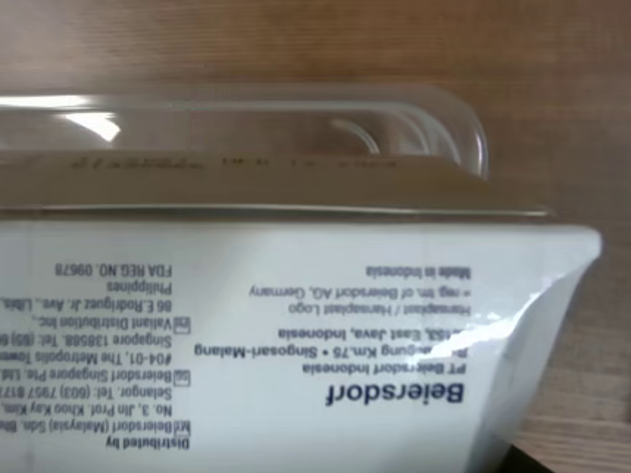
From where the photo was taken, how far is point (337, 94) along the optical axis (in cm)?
22.2

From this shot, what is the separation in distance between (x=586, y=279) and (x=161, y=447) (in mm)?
236

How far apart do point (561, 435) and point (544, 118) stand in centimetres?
16.6

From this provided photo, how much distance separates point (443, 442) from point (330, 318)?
0.075 feet

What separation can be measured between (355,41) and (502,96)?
0.07m

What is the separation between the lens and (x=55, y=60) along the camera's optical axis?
0.22 metres

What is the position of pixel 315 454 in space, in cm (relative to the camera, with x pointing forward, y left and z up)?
(6.1, 0.0, -2.8)

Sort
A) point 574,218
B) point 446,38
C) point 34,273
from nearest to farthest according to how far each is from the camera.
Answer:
point 34,273 → point 446,38 → point 574,218

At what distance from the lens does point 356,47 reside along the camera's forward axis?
216mm

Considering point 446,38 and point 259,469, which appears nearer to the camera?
point 259,469

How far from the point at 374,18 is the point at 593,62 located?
92 mm

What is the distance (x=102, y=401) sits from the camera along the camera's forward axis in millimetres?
56

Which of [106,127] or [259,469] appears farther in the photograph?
[106,127]

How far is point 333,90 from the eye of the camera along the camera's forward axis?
222mm

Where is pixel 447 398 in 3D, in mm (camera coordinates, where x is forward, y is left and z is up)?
(62, -16, -20)

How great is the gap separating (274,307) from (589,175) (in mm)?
216

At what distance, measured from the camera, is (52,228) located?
5.1 centimetres

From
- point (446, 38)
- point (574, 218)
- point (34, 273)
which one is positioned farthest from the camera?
point (574, 218)

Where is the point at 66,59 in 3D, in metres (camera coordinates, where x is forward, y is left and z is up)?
(0.222, 0.124, 0.089)

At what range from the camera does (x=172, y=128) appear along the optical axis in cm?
23.0

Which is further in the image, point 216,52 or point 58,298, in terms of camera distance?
point 216,52

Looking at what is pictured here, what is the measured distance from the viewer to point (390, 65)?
0.22 meters

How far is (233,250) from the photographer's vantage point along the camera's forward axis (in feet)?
0.18
